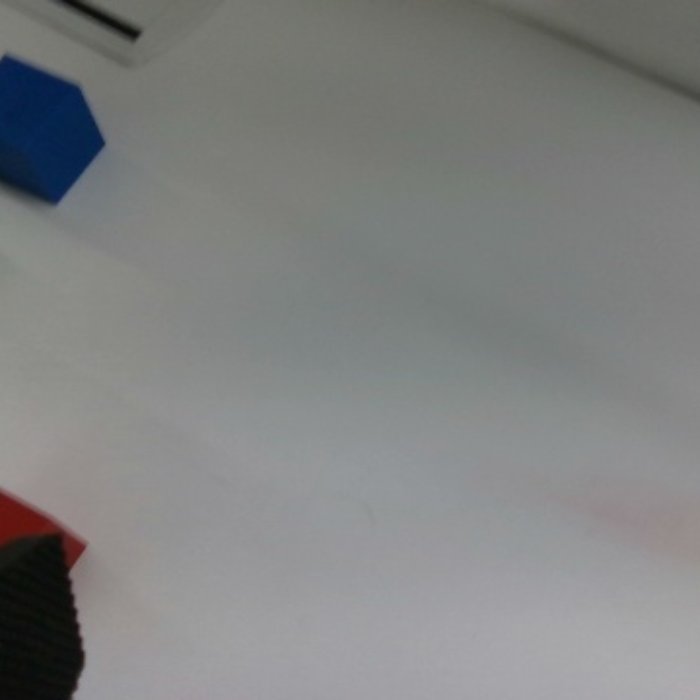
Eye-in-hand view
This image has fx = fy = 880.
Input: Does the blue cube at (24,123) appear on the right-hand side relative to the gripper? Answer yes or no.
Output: No.
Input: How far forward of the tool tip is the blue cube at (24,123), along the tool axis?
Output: 38.2 cm from the fingertips.
